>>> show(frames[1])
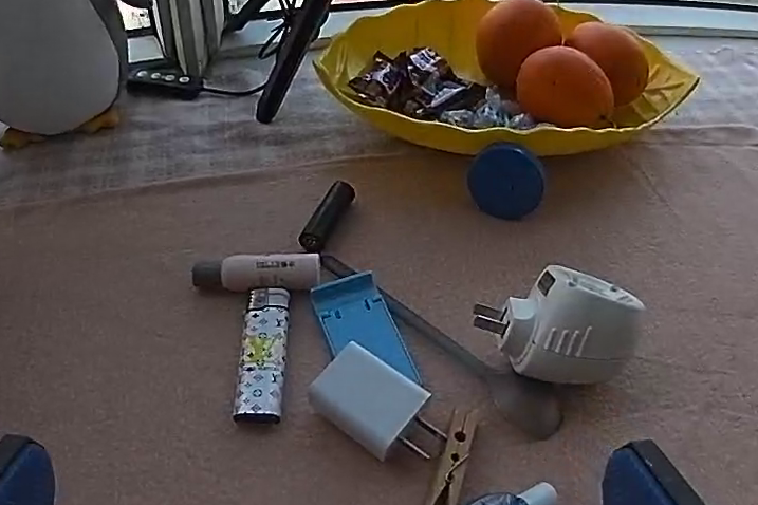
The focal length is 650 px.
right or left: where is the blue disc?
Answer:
right
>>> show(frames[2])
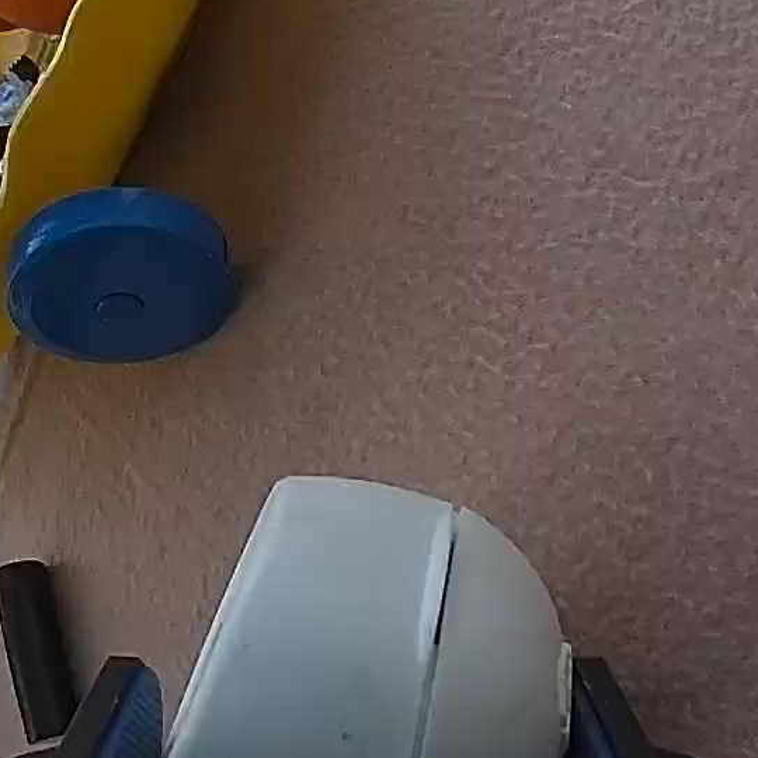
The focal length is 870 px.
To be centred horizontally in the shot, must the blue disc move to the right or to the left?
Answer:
right
